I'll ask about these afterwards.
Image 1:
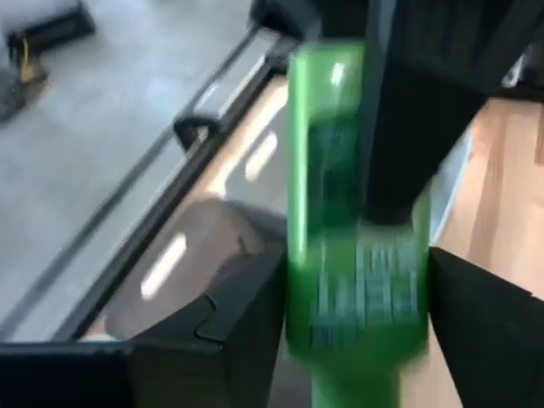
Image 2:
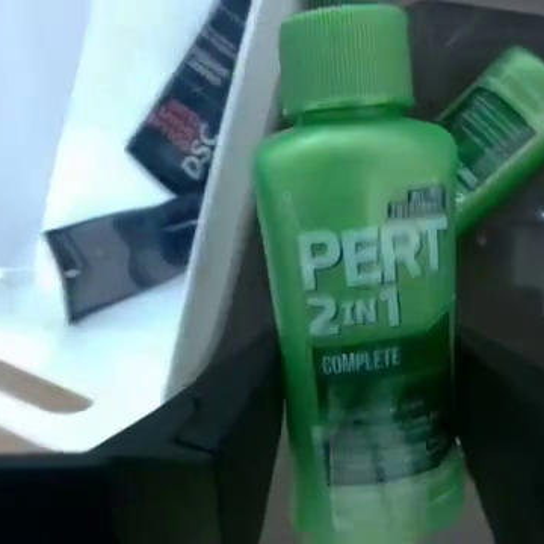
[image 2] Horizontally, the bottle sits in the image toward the right.
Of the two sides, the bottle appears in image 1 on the right.
